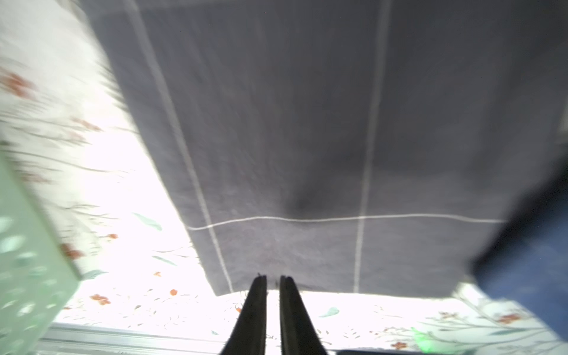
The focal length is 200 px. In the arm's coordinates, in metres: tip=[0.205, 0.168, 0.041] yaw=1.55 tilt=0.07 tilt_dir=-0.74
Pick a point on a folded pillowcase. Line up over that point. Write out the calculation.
Folded pillowcase: at (277, 123)
Where the gripper would land: (280, 233)
Error right in the picture ≈ -0.002 m
Error up in the picture ≈ 0.065 m
Picture right, in the arm's axes = (cos(yaw), sin(yaw)) = (cos(1.55), sin(1.55)) = (0.021, 1.000)
Picture up, in the arm's axes = (-sin(yaw), cos(yaw)) = (-1.000, 0.021)
Move = error right · picture right + error up · picture up = -0.002 · (0.021, 1.000) + 0.065 · (-1.000, 0.021) = (-0.065, -0.001) m
Target = tip + move = (0.205, 0.168) + (-0.065, -0.001) = (0.140, 0.167) m
Length of the move = √((-0.065)² + (-0.001)²) = 0.065 m
Lined up already (within 0.02 m)? 0.065 ≥ 0.02, so no
